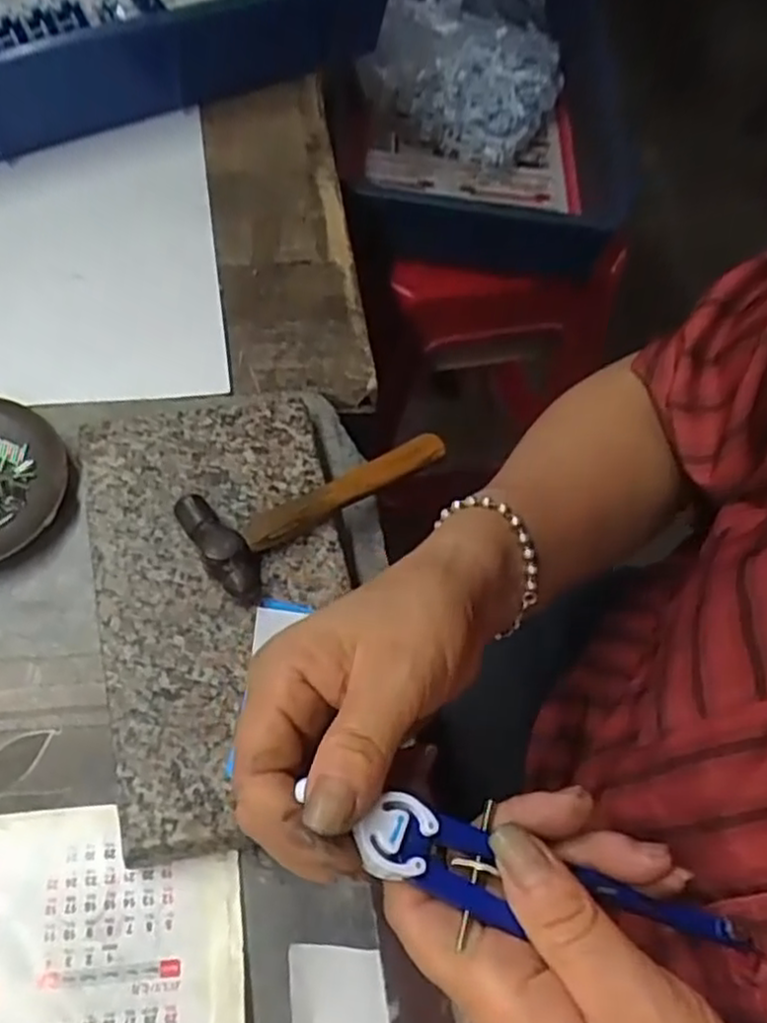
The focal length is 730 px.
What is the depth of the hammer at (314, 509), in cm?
40.0
